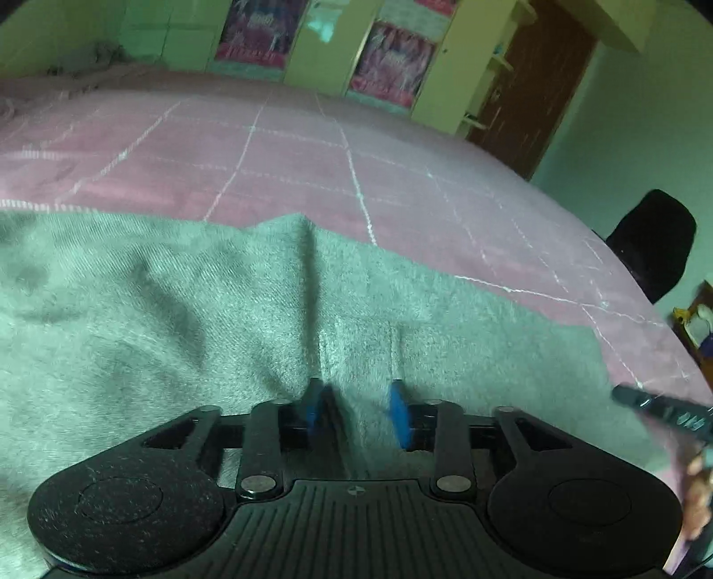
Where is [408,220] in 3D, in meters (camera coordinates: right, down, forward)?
(0.059, -0.101, 0.370)

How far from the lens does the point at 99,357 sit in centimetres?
11.3

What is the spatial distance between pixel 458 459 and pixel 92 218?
0.810 feet

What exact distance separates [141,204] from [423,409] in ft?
0.879

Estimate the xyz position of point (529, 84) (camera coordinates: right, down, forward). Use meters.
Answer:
(1.293, -1.677, 1.821)

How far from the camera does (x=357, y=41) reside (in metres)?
1.254

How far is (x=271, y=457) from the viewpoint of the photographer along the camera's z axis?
0.071 metres

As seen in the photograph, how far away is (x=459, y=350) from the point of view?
0.188 meters

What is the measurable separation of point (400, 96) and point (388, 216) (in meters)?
1.553

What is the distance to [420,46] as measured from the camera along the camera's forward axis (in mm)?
1301

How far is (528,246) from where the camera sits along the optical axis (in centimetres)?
46.9

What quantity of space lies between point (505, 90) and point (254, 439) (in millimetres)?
2645

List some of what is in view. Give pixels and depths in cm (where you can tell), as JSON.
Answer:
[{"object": "black chair", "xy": [650, 240]}, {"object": "pink quilted bed", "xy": [312, 147], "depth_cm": 44.8}]

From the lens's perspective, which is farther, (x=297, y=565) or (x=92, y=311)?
(x=92, y=311)

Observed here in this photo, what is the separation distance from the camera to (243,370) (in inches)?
5.48

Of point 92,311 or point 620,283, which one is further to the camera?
point 620,283

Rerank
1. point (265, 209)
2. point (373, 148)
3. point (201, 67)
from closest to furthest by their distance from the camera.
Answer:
1. point (265, 209)
2. point (373, 148)
3. point (201, 67)

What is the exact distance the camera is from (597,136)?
1825mm
